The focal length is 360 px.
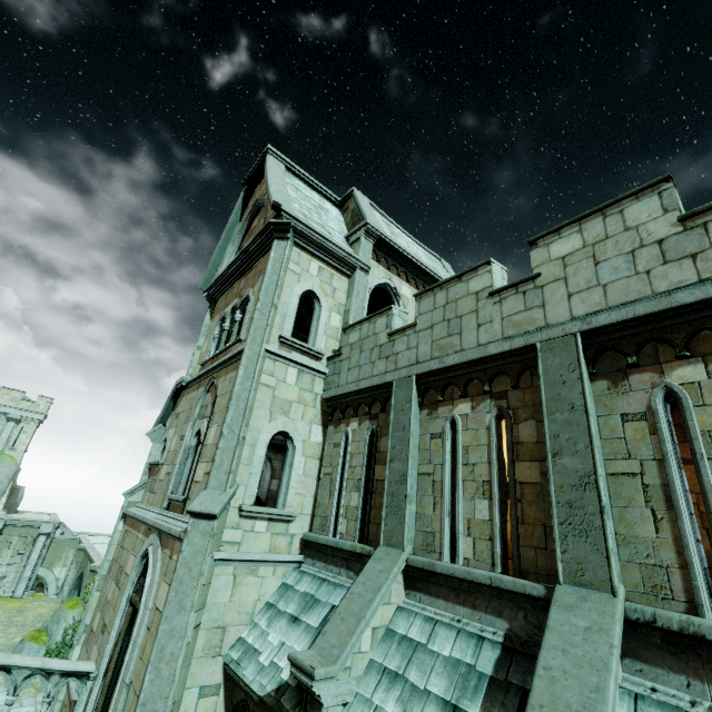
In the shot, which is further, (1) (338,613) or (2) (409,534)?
(2) (409,534)

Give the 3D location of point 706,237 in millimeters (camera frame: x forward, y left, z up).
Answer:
(4559, -4494, 1517)

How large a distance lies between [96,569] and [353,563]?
25.6m

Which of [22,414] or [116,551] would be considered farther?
[22,414]

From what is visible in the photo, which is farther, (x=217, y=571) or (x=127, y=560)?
(x=127, y=560)

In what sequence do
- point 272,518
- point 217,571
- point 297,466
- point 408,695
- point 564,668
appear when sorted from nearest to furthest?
point 564,668 < point 408,695 < point 217,571 < point 272,518 < point 297,466

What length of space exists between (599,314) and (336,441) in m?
6.47

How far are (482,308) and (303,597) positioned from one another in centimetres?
701

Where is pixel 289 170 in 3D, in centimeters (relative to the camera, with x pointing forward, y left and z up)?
(1413, 263, 735)

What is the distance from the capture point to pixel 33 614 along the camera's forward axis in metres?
28.1

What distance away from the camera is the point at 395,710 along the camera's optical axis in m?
4.69

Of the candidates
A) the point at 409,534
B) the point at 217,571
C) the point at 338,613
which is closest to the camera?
the point at 338,613

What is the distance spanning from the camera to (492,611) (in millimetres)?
5102

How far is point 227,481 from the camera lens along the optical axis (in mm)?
7859

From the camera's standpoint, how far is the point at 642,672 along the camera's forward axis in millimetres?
3795

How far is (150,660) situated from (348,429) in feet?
18.6

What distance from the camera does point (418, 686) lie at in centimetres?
479

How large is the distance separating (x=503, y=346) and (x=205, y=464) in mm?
7567

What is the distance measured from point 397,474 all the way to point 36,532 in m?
41.8

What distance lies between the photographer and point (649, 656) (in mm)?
3799

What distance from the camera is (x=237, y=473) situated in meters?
8.23

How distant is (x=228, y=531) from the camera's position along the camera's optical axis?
25.6ft

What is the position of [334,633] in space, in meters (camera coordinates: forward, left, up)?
(5.49, 0.33, -4.28)
